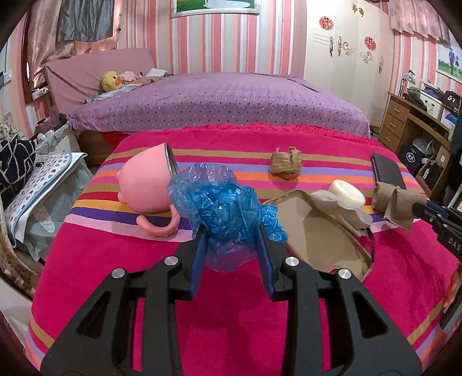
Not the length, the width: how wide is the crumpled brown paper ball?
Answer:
Maybe 4.5 centimeters.
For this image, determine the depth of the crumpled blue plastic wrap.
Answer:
Roughly 11.3 centimeters from the viewpoint.
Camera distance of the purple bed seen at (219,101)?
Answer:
Roughly 83.2 centimeters from the viewpoint.
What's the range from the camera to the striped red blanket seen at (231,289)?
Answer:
Somewhere near 14.0 centimeters.
